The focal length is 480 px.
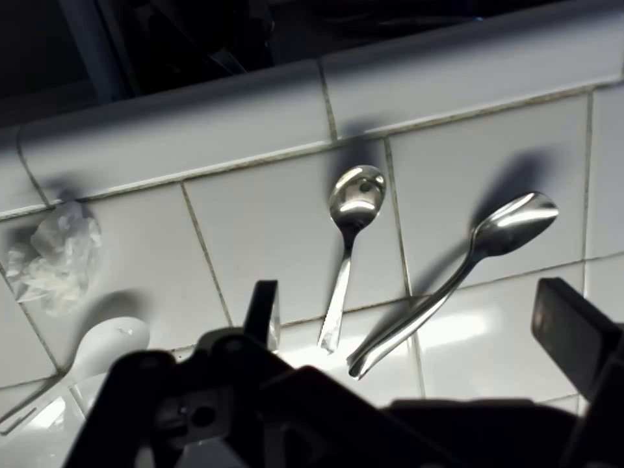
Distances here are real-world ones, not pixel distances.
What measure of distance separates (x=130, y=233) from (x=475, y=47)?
206 mm

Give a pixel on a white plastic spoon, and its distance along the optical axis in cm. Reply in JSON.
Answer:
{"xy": [116, 335], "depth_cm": 28.3}

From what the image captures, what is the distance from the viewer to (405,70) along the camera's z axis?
0.783 ft

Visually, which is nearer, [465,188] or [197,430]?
[197,430]

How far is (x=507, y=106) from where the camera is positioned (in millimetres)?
250

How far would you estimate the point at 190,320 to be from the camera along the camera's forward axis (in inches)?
11.48

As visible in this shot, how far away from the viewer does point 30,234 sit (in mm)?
261

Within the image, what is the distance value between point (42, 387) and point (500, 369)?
30.2 centimetres

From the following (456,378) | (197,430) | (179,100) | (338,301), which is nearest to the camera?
(197,430)

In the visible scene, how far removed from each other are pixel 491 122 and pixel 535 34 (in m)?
0.046

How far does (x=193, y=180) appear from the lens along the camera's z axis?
25.5 cm

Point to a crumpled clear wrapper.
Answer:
(64, 253)

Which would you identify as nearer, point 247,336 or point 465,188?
point 247,336

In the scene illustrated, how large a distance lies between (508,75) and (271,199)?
0.456 feet

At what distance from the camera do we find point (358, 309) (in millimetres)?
298

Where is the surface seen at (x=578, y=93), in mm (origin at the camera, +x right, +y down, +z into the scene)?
(142, -75, 252)

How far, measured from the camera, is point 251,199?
0.858 feet

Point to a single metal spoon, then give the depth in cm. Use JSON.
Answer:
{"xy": [357, 201], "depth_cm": 25.3}

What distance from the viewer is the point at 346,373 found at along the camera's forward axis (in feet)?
1.041

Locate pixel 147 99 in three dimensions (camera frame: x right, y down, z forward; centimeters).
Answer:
(-8.3, -6.8, 24.4)
